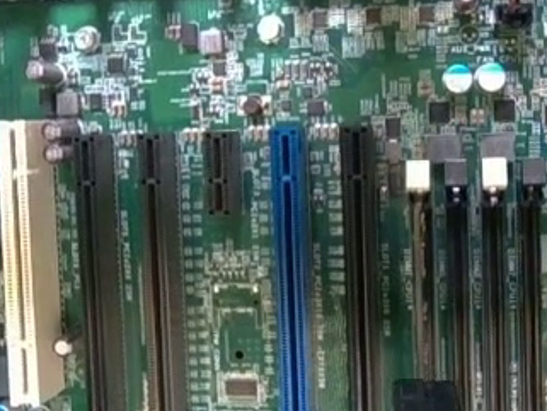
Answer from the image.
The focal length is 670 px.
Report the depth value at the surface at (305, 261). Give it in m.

0.202 meters

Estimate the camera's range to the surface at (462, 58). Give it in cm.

18.8 centimeters

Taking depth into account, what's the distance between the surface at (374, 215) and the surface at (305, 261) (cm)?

2.4 centimeters

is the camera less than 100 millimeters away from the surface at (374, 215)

No

